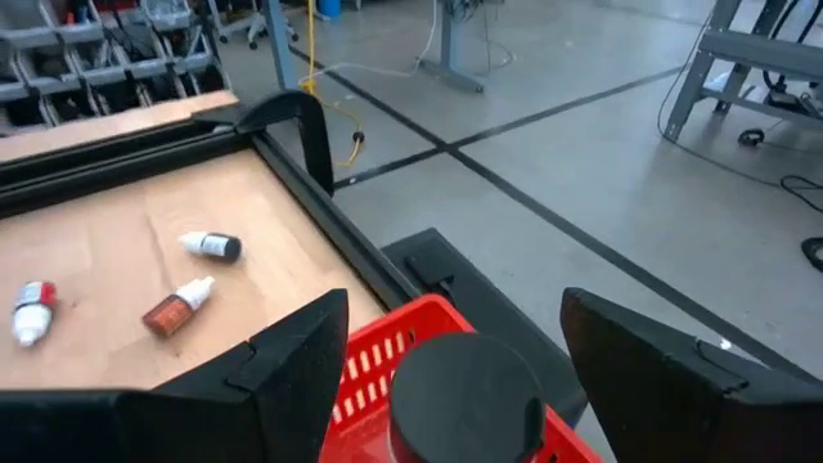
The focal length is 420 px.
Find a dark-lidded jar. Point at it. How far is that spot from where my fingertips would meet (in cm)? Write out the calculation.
Where the fingertips would meet: pixel (454, 304), depth ≈ 10.9 cm
Dark-lidded jar: pixel (466, 387), depth ≈ 11.9 cm
Forward = object depth - fingertip depth = 11.9 - 10.9 = 1.0 cm
Right of the fingertips ≈ 0.4 cm
Down from the fingertips ≈ 2.6 cm
Distance = √(forward² + right² + down²) = √(1.0² + 0.4² + 2.6²) = 2.8 cm
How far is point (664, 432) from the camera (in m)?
0.07
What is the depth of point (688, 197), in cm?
185.3
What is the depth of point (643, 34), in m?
3.79
